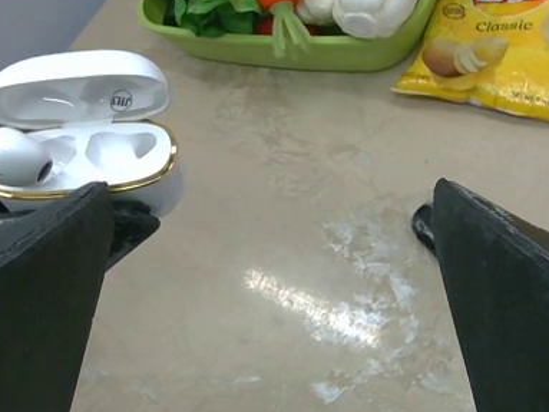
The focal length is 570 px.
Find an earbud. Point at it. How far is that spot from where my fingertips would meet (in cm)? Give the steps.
Where the fingertips would meet: at (269, 194), depth ≈ 14.9 cm
Earbud: at (10, 160), depth ≈ 14.6 cm
Ahead = object depth - fingertip depth = 14.6 - 14.9 = -0.3 cm
Right of the fingertips ≈ -6.7 cm
Down from the fingertips ≈ -0.9 cm
Straight-line distance = √(ahead² + right² + down²) = √((-0.3)² + (-6.7)² + (-0.9)²) = 6.8 cm
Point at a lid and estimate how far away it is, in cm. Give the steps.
Position in the image: (55, 89)
Opposite edges: (69, 52), (76, 122)
Size in the image = √((76 - 69)² + (122 - 52)²) = 70 px
Physical size ≈ 2.0 cm
Distance = focal length · physical size / size in the image = 570 · 2.0 / 70 = 16.3 cm
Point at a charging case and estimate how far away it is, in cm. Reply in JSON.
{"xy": [86, 104], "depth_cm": 15.8}
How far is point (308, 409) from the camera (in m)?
0.441
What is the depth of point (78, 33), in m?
0.860
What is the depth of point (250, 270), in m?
0.524
